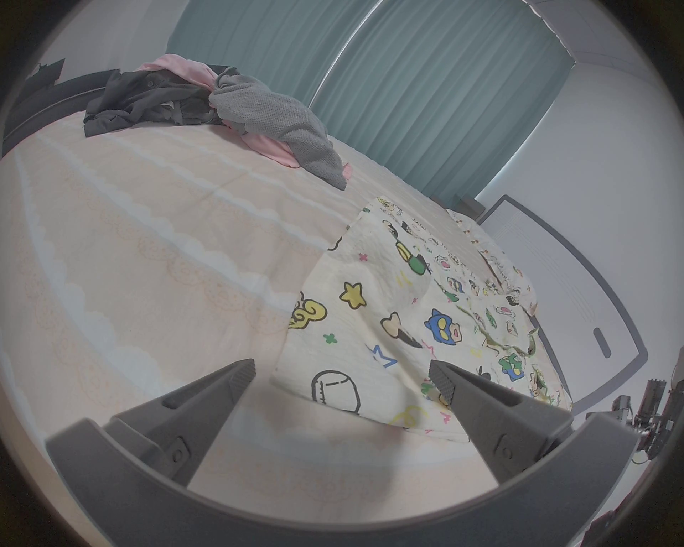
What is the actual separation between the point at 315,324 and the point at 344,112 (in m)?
1.578

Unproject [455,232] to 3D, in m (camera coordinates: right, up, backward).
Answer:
(0.532, 0.191, -0.762)

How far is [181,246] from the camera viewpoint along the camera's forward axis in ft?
0.319

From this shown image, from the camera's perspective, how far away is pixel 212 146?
0.210m

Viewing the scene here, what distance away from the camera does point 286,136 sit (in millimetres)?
250

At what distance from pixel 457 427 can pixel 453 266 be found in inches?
12.67

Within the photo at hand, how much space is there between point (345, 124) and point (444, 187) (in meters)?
1.020

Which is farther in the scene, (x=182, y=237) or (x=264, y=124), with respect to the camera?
(x=264, y=124)

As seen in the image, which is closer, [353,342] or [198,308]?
[198,308]

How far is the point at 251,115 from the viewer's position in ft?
0.686

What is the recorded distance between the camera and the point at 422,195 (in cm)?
108.0

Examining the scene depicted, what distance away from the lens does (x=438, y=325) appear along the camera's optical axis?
17.4 centimetres

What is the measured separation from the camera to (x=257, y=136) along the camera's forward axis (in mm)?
255

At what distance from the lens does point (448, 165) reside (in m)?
1.313

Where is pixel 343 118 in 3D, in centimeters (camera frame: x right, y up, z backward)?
(2.3, 116.4, -112.8)

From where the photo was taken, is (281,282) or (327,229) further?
(327,229)

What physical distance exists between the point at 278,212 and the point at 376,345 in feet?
0.502

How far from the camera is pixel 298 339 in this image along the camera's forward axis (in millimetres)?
100

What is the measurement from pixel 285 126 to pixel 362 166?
0.468 m

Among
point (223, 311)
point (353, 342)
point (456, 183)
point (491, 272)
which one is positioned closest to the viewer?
point (223, 311)

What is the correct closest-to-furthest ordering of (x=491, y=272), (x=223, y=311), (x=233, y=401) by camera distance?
(x=233, y=401)
(x=223, y=311)
(x=491, y=272)

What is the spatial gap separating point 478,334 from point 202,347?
0.959ft

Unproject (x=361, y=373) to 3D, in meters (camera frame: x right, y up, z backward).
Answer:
(0.013, -0.060, -0.102)
